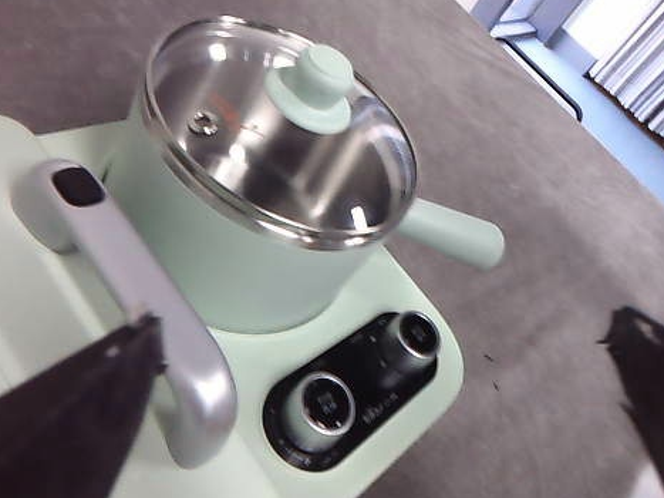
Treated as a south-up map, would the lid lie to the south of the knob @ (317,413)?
yes
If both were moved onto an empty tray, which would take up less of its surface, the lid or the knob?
the knob
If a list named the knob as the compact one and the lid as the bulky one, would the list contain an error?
no
